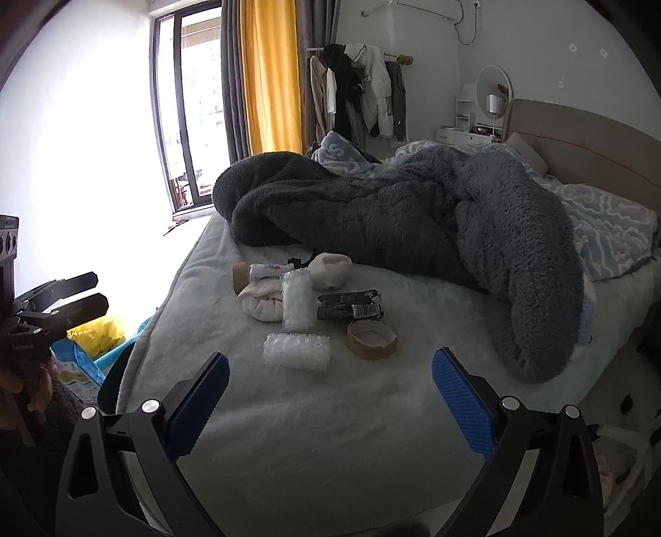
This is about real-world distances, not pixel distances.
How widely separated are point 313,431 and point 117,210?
179.4cm

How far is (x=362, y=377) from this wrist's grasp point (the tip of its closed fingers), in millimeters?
118

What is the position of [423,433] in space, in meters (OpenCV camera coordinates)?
(0.078, 0.130, 0.174)

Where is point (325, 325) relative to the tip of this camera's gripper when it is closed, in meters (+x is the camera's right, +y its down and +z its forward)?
(-0.007, 0.017, 0.160)

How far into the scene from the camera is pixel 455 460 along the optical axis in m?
0.150

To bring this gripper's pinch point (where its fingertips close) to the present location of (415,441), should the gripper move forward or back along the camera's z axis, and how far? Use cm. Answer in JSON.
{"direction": "forward", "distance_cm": 4.0}

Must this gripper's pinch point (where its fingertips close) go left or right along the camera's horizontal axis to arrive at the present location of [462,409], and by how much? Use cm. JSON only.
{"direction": "right", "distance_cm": 5.1}

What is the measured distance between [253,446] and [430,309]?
0.844 ft

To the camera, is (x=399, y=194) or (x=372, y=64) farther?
(x=372, y=64)

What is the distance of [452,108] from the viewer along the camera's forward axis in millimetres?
1902

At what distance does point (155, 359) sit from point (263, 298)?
0.160 metres

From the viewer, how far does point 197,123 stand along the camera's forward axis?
1791mm

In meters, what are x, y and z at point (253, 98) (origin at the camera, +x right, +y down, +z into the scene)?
(-0.602, -1.401, 1.541)

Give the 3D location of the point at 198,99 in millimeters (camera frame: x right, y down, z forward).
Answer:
(-1204, -1636, 1661)

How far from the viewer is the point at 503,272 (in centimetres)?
21.5

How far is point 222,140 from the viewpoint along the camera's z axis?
1.966 metres

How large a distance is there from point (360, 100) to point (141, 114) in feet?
6.045

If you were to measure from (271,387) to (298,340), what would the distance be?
0.172 ft

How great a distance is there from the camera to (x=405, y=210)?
389 mm

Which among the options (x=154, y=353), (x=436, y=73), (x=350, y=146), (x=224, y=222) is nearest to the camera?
(x=154, y=353)

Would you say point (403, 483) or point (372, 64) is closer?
point (403, 483)

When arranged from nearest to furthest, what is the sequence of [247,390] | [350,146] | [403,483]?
[403,483]
[247,390]
[350,146]

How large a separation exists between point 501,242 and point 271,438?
0.274m

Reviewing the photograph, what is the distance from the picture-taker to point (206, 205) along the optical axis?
84.09 inches

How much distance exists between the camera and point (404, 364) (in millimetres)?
238

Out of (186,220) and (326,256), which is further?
(186,220)

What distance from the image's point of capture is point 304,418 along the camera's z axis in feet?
0.628
